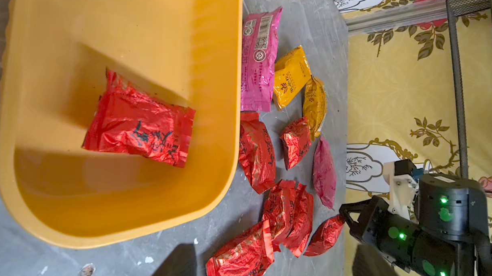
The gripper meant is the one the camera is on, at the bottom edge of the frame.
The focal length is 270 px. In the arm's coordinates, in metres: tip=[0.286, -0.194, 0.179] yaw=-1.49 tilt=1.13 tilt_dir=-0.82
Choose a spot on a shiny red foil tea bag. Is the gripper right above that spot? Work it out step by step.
Shiny red foil tea bag: pixel (143, 126)
Going straight down, the gripper lands at: (76, 209)
Offset right in the picture: about 0.037 m
Offset up in the picture: about 0.050 m
Picture right, in the arm's axes = (cos(yaw), sin(yaw)) = (cos(-1.49), sin(-1.49)) = (0.081, -0.997)
Picture up, in the arm's axes = (-sin(yaw), cos(yaw)) = (0.997, 0.081)
Move = offset right * picture right + offset up * picture up = 0.037 * (0.081, -0.997) + 0.050 * (0.997, 0.081) = (0.053, -0.033) m
Target = tip + move = (0.286, -0.194) + (0.053, -0.033) = (0.339, -0.227) m
Length of the move = sqrt(0.053^2 + (-0.033)^2) = 0.062 m
Lined up (within 0.02 m)? 0.062 >= 0.02, so no
